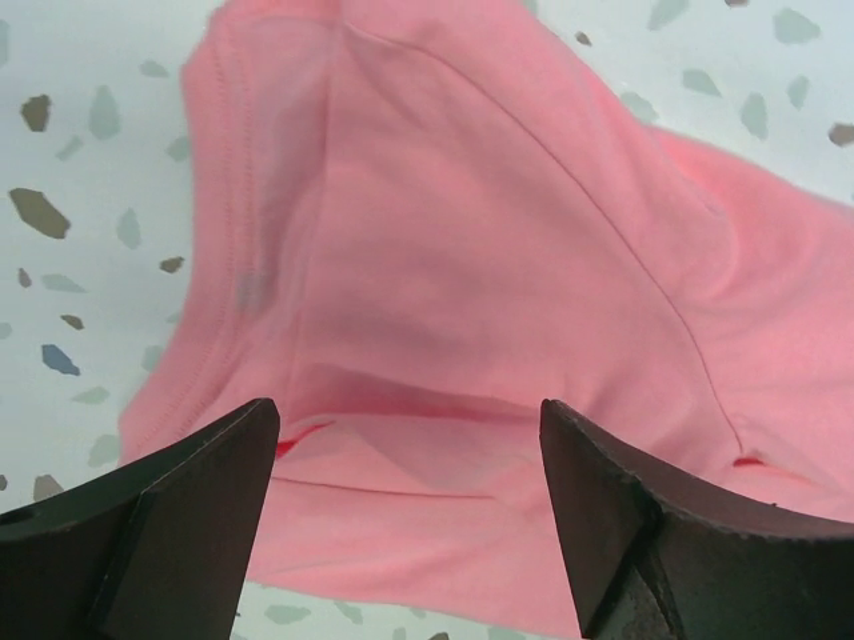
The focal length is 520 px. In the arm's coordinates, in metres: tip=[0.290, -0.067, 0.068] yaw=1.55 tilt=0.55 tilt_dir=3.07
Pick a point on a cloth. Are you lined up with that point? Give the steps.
Cloth: at (446, 236)
Spot straight below the gripper: (408, 345)
Gap right in the image ≈ 0.014 m
Gap up in the image ≈ 0.042 m
Image right, in the arm's axes = (cos(yaw), sin(yaw)) = (cos(1.55), sin(1.55)) = (0.021, 1.000)
Image up, in the arm's axes = (-sin(yaw), cos(yaw)) = (-1.000, 0.021)
Move = gap right × image right + gap up × image up = 0.014 × (0.021, 1.000) + 0.042 × (-1.000, 0.021) = (-0.042, 0.015) m
New position = tip + move = (0.290, -0.067) + (-0.042, 0.015) = (0.248, -0.052) m
Distance to move = √((-0.042)² + 0.015²) = 0.045 m
Lined up (within 0.02 m)? 0.045 ≥ 0.02, so no
